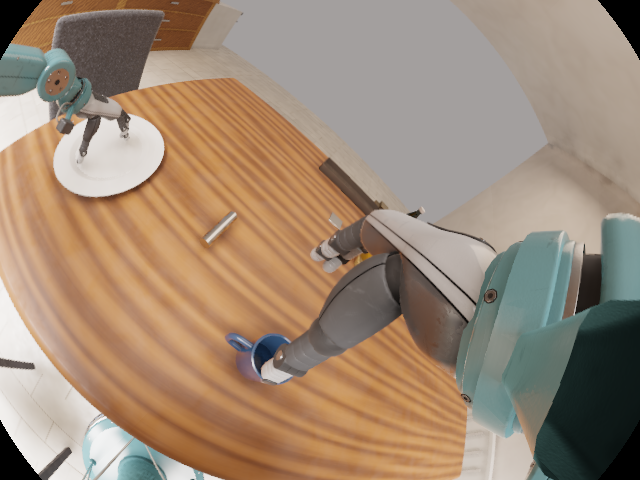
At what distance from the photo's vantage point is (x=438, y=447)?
473 mm

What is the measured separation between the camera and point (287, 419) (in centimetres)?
30.7

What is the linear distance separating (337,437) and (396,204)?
381.5 centimetres

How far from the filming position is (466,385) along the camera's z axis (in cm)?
4.0

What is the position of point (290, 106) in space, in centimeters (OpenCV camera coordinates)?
(-46.3, -209.5, 301.9)

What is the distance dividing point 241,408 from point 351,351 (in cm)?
29.8

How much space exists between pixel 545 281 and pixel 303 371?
12.1 centimetres

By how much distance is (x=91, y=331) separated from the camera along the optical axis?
177 mm

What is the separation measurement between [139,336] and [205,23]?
4073mm

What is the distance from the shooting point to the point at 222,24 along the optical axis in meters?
2.13

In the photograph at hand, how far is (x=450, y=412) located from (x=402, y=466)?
42.1 centimetres

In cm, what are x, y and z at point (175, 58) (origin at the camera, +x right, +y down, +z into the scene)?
(-191.1, -240.1, 176.7)

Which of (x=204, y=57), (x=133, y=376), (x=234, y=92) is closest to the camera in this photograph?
(x=133, y=376)

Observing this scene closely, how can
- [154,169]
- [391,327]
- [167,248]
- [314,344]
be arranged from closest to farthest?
1. [314,344]
2. [167,248]
3. [154,169]
4. [391,327]

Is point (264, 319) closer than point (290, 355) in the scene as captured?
No

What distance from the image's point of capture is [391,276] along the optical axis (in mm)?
81

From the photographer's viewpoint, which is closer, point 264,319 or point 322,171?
point 264,319

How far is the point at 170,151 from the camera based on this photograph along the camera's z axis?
420 mm

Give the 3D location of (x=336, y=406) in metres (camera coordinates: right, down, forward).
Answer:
(0.035, 0.357, 0.380)

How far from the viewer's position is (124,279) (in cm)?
25.2

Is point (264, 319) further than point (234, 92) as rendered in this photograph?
No

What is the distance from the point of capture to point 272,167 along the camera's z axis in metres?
0.65

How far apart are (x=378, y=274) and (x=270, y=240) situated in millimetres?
444
